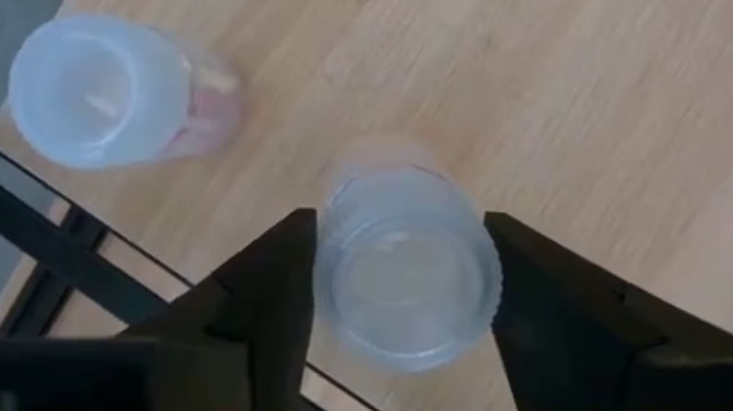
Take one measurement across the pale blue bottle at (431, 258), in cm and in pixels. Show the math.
True size ≈ 3.0 cm
Endpoints: (321, 245), (498, 267)
Size in pixels = √((498 − 321)² + (267 − 245)²) = 178 px
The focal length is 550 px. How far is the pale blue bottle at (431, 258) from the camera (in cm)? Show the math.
Depth = focal length × true size / size in pixels = 550 × 3.0 / 178 = 9.3 cm
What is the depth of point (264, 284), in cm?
7.3
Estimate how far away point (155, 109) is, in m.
0.108
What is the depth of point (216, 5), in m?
0.163
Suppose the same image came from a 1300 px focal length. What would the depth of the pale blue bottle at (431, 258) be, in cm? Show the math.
Depth = focal length × true size / size in pixels = 1300 × 3.0 / 178 = 21.9 cm
